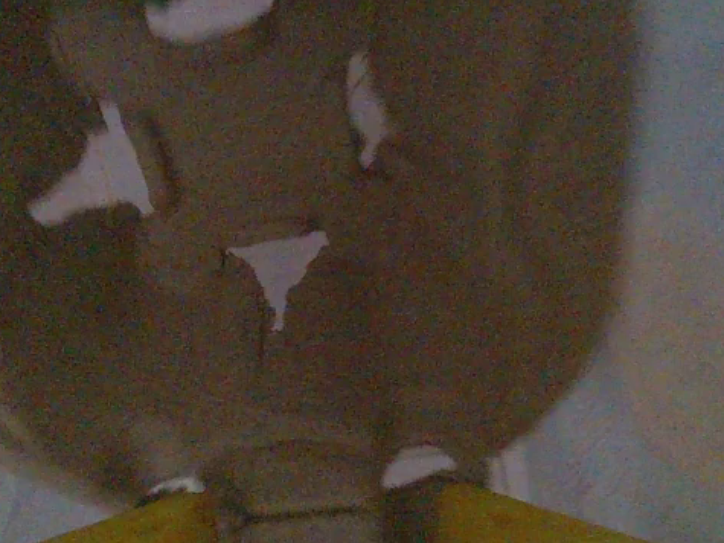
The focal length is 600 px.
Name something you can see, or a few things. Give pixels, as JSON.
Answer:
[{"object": "brown cardboard cup tray", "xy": [334, 232]}]

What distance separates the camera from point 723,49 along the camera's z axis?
0.17m

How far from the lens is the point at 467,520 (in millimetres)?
81

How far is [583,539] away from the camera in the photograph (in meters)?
0.07

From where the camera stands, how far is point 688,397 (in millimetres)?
184
